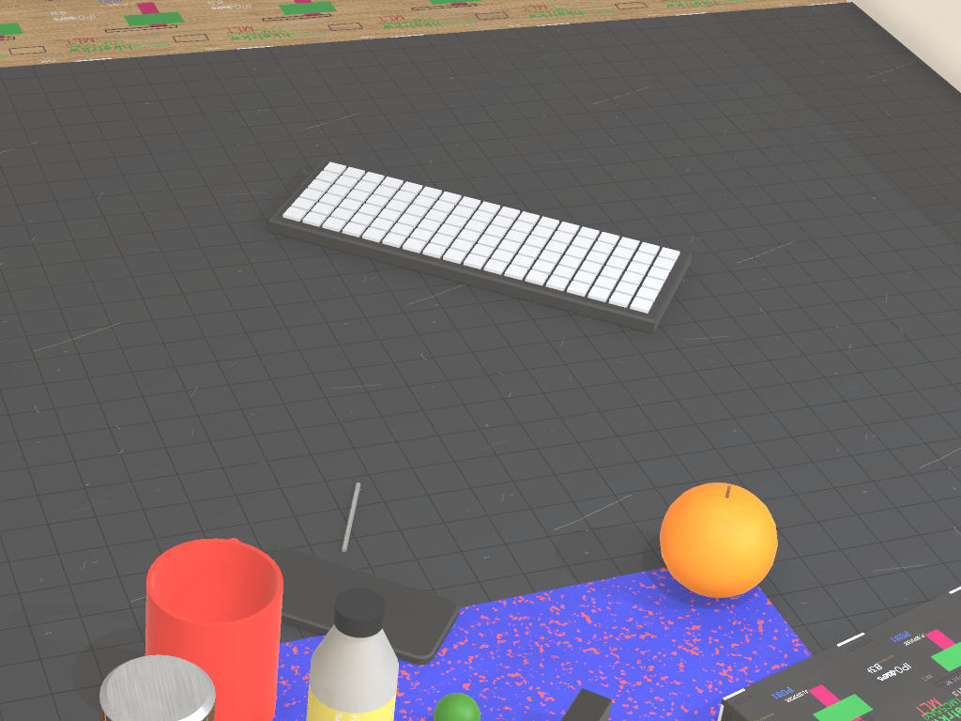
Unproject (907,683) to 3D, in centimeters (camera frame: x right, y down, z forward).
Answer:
(28.9, 21.8, 144.0)

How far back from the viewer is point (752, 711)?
140.2 cm

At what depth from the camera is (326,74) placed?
2177mm

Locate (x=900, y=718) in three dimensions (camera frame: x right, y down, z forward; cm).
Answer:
(27.8, 23.7, 141.1)

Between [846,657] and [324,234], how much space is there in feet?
2.16

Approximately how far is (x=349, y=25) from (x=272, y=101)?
216.7 centimetres

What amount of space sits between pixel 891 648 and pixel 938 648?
3.4 cm

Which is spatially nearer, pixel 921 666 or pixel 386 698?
pixel 386 698

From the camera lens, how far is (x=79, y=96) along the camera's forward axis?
2.08 m

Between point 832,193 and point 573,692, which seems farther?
point 832,193

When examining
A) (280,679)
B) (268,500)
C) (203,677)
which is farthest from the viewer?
(268,500)

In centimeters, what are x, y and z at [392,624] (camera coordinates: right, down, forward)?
(-6.0, 18.1, 146.5)

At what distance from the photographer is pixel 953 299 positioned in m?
1.93

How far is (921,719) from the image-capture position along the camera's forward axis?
141.2 cm

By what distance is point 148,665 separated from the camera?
124.1cm

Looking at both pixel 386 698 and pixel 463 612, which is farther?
pixel 463 612

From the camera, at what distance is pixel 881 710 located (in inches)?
55.74

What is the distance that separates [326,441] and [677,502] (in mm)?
291

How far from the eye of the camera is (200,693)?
1226 millimetres

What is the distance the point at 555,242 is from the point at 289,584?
53.0 centimetres

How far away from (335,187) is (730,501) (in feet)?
1.97

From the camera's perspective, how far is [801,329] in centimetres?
185.6

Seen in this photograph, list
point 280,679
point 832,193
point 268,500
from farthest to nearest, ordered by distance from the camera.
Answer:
point 832,193 → point 268,500 → point 280,679
